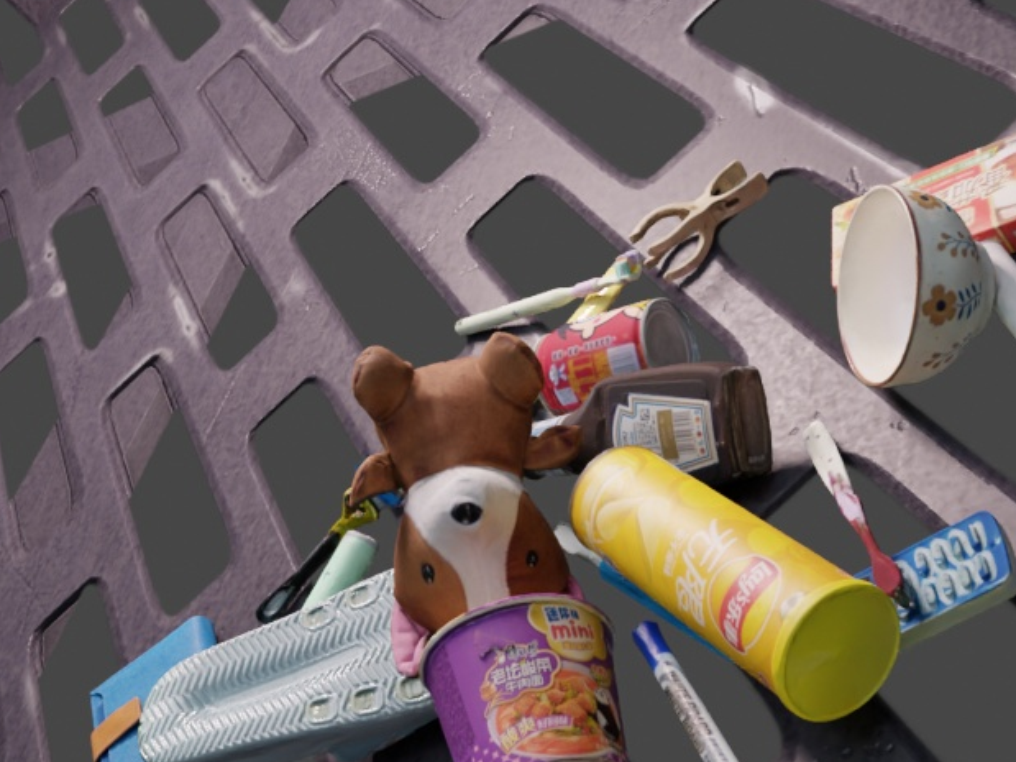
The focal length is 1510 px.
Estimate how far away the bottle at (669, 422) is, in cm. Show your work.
Edge pixels: (530, 446), (774, 461)
Real size across the line of sight ≈ 15.1 cm
Size in pixels = √((774 - 530)² + (461 - 446)²) = 244 px
Depth = focal length · real size / size in pixels = 1510 · 15.1 / 244 = 93.4 cm
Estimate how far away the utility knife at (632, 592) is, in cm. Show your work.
Edge pixels: (559, 524), (716, 654)
Real size across the line of sight ≈ 11.9 cm
Size in pixels = √((716 - 559)² + (654 - 524)²) = 204 px
Depth = focal length · real size / size in pixels = 1510 · 11.9 / 204 = 88.1 cm
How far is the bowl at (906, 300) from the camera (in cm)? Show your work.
Edge pixels: (897, 186), (897, 387)
Real size across the line of sight ≈ 11.3 cm
Size in pixels = 387 - 186 = 201 px
Depth = focal length · real size / size in pixels = 1510 · 11.3 / 201 = 84.9 cm
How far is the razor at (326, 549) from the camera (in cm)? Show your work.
Edge pixels: (258, 622), (397, 484)
Real size across the line of sight ≈ 14.1 cm
Size in pixels = √((397 - 258)² + (622 - 484)²) = 196 px
Depth = focal length · real size / size in pixels = 1510 · 14.1 / 196 = 108.6 cm
